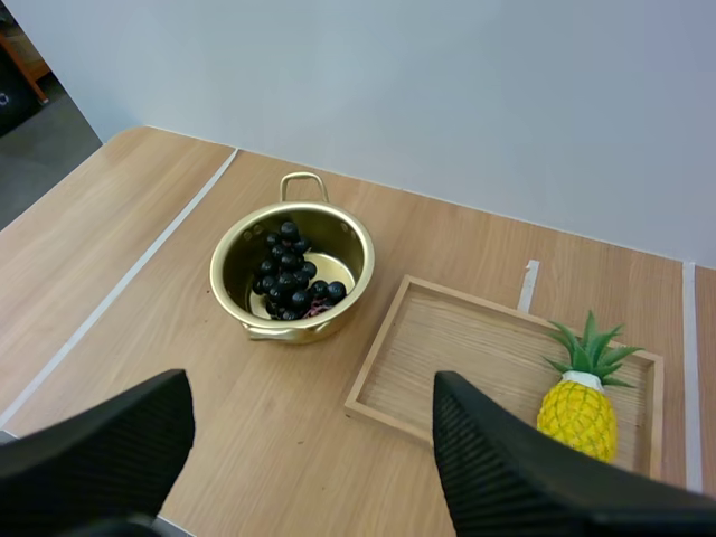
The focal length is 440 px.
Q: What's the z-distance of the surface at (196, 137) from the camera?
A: 67.2 cm
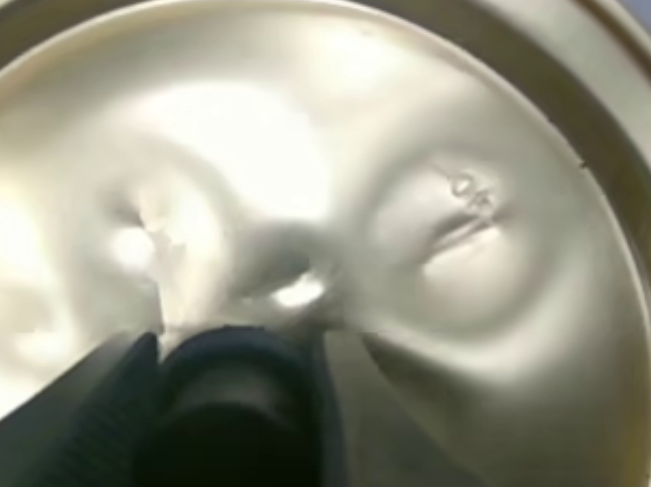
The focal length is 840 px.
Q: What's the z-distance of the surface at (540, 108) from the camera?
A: 13.8 cm
